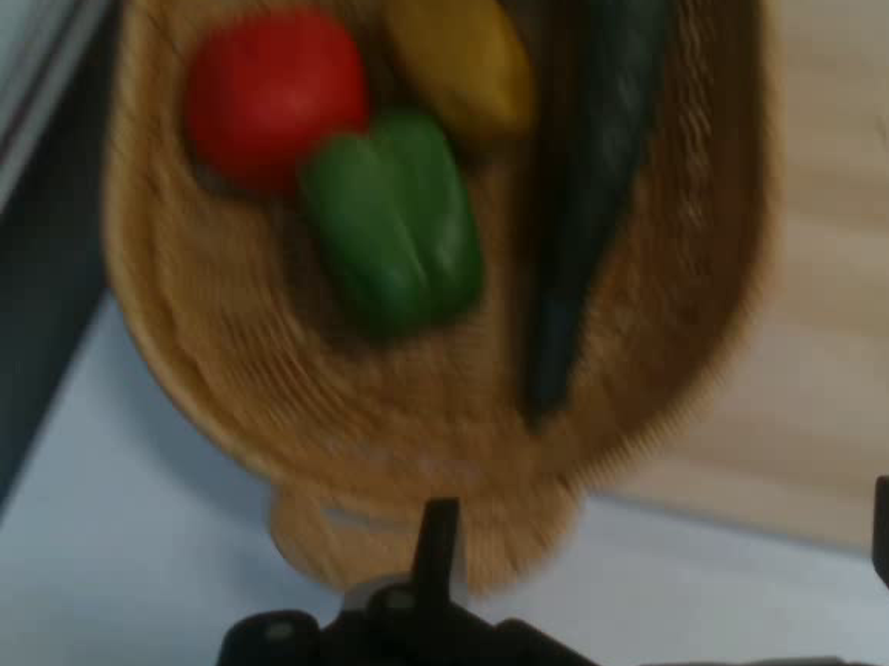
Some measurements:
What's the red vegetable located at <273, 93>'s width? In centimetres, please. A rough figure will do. 8 centimetres
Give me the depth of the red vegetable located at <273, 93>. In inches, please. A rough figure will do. 15 inches
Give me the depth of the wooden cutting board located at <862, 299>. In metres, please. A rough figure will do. 0.41 metres
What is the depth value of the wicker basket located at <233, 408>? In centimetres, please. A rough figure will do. 38 centimetres
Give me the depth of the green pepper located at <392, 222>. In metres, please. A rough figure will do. 0.37 metres
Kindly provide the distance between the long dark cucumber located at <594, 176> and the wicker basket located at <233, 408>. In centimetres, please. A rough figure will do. 17 centimetres
